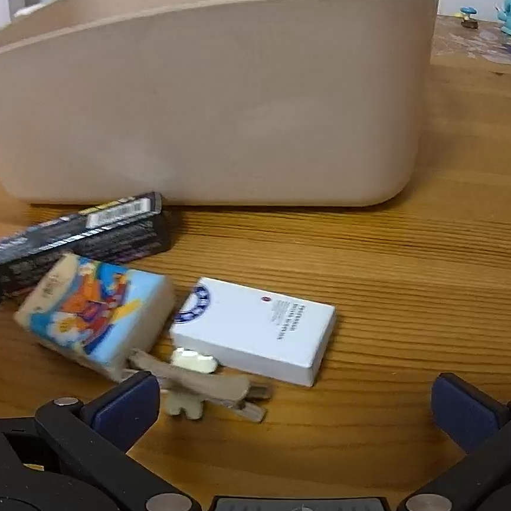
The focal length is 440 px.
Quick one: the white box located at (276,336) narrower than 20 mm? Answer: No.
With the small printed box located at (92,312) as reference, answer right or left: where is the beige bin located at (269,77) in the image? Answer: Right.
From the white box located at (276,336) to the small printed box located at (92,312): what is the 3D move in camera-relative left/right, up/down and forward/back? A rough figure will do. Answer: Left: 78 mm, up: 8 mm, forward: 3 mm.
